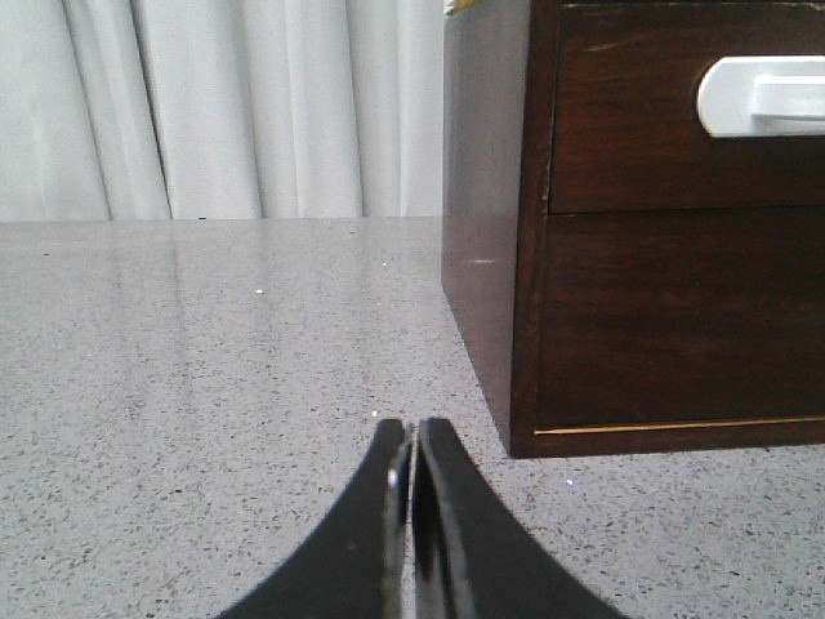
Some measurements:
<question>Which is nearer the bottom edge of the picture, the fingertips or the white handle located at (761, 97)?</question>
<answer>the fingertips</answer>
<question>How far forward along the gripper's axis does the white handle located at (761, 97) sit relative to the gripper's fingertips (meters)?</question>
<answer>roughly 0.153m</answer>
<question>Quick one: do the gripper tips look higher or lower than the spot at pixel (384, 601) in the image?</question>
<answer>higher</answer>
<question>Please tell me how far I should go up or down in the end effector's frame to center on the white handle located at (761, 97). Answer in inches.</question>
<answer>2.1in up</answer>
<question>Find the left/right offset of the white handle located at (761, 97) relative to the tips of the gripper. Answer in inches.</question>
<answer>5.3in right</answer>
